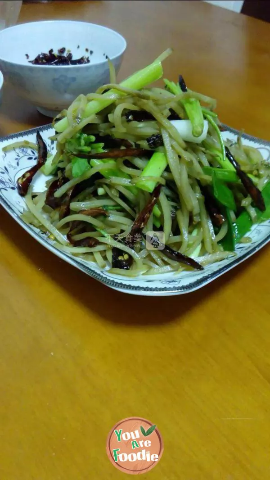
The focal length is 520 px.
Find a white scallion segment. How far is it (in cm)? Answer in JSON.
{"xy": [188, 130], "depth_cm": 48.1}
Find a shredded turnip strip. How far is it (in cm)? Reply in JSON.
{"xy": [204, 224], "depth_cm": 50.2}
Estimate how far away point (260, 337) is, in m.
0.447
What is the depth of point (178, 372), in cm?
41.6
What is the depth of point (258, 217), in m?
0.511
